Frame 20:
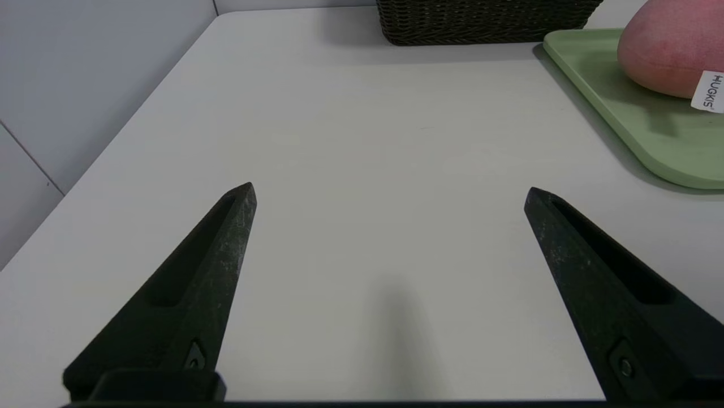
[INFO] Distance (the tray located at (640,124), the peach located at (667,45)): 61 mm
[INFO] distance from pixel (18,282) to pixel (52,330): 50 mm
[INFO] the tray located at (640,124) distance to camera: 300 mm
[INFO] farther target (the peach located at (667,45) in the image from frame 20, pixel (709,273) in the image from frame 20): the peach located at (667,45) in the image from frame 20
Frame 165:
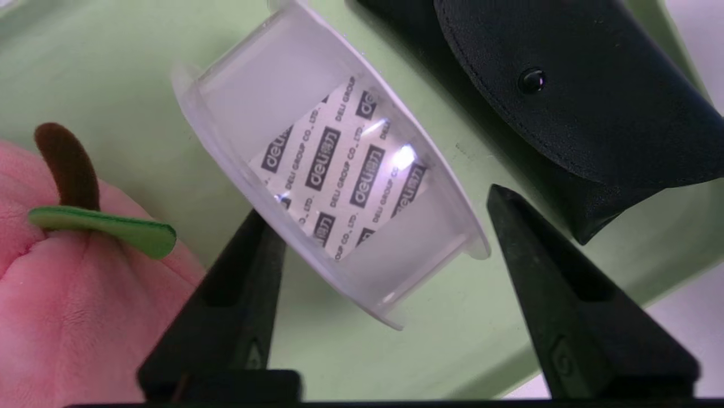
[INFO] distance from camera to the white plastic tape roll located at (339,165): 80 mm
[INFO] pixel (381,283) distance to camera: 92 mm
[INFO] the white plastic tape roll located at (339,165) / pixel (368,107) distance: 14 mm
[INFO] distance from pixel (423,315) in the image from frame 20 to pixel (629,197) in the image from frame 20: 170 mm
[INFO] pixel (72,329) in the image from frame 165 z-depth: 94 mm
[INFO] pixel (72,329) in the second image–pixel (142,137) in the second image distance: 106 mm
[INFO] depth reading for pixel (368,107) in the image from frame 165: 80 mm
